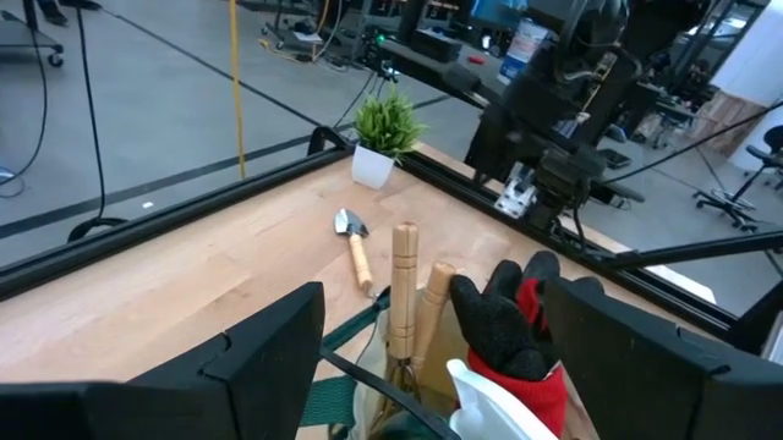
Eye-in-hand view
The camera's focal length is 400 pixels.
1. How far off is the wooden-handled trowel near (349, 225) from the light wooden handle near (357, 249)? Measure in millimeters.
56
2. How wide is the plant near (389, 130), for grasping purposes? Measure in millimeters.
101
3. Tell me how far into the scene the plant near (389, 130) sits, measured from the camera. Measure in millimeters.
619
